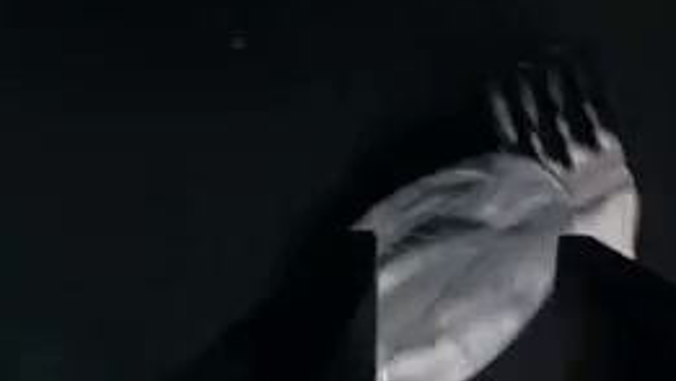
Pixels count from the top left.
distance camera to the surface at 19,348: 0.15 metres
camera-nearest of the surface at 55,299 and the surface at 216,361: the surface at 216,361
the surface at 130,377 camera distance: 0.16 metres
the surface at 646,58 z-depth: 0.14 metres
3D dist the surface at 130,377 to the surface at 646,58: 0.11 metres
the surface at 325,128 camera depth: 0.14 metres
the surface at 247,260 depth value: 0.15 metres
